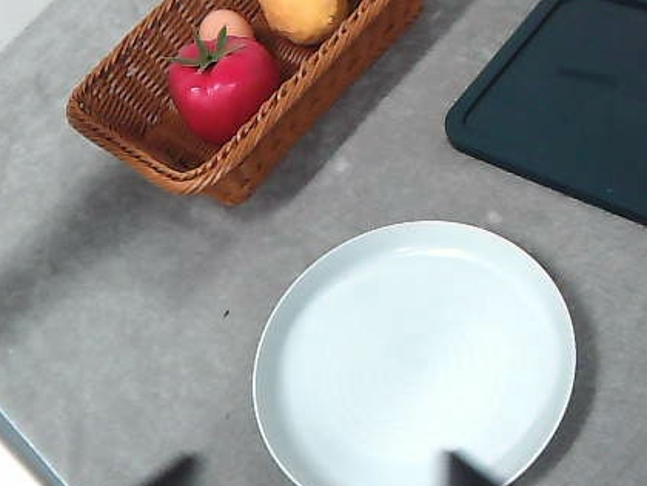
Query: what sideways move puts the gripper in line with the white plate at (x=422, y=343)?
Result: Right: 6.2 cm
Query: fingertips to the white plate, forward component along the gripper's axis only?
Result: 26.9 cm
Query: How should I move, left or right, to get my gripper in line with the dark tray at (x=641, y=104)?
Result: Right
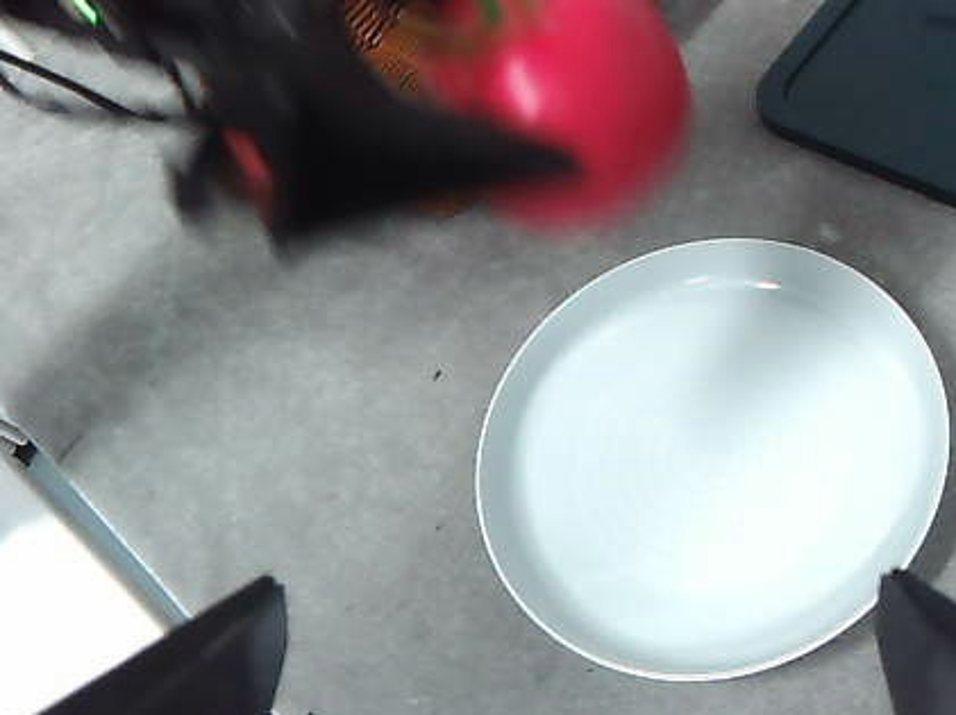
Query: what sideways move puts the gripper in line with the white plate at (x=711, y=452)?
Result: Right: 5.1 cm
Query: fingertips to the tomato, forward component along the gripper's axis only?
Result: 17.3 cm
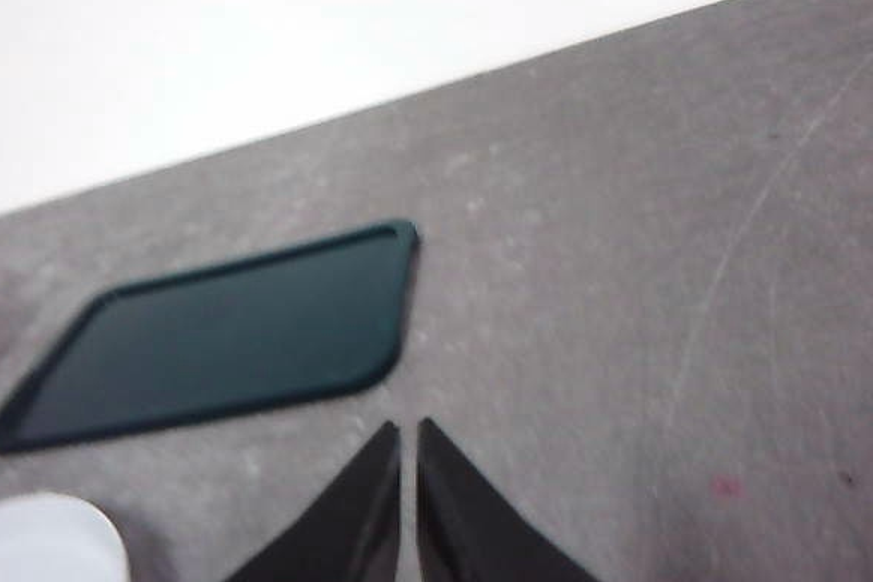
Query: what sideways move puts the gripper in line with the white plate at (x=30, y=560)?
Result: Left: 17.2 cm
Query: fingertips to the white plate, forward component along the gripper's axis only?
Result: 13.9 cm
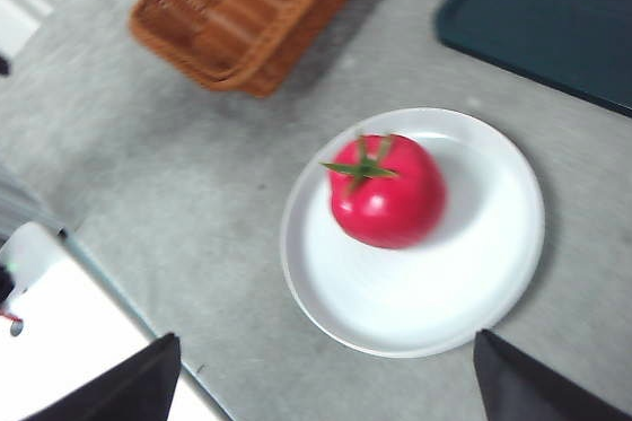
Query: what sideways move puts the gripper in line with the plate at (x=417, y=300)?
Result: Right: 6.1 cm
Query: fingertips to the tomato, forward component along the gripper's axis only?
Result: 19.9 cm
